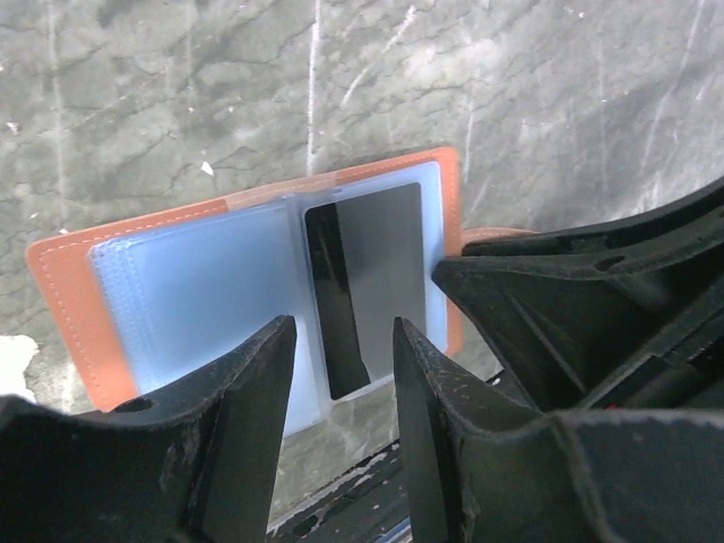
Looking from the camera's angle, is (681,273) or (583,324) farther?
(583,324)

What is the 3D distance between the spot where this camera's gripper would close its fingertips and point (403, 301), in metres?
0.06

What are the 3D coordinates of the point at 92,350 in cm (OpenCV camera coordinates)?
(-9.0, 2.5, 14.8)

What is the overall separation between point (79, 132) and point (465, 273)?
0.467 ft

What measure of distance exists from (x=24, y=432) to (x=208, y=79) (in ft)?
0.43

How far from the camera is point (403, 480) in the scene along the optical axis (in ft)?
0.81

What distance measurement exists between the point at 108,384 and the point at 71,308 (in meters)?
0.03

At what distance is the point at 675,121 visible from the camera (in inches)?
10.55

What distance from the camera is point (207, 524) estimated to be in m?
0.07

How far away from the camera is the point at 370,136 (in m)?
0.17

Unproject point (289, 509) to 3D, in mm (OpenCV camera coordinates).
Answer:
(-35, 115, 215)

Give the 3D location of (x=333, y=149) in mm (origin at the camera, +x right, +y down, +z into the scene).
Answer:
(-11, -47, 168)

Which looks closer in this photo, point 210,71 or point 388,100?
point 210,71

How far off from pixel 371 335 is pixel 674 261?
11.9cm

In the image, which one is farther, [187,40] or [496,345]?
[496,345]

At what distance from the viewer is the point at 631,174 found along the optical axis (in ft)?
0.86

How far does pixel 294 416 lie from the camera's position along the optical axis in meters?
0.20

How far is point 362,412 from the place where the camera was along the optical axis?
0.22 m

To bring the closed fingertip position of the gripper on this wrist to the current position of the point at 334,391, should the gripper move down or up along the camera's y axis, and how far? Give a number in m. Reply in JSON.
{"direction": "down", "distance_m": 0.035}

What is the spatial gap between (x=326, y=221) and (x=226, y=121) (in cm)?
5.0

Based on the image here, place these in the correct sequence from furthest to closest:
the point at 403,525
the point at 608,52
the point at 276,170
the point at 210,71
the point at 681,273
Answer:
the point at 403,525 > the point at 608,52 > the point at 276,170 > the point at 210,71 > the point at 681,273

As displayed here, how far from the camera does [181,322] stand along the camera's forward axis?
15.8 centimetres

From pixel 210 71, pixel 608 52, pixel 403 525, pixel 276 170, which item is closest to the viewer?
pixel 210 71

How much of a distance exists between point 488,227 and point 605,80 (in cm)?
10.1

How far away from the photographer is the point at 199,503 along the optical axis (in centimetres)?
6.5

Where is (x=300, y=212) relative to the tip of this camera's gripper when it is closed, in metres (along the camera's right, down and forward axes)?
(-0.024, -0.042, 0.017)

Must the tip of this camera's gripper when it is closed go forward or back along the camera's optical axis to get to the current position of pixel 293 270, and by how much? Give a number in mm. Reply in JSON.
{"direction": "forward", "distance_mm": 23}
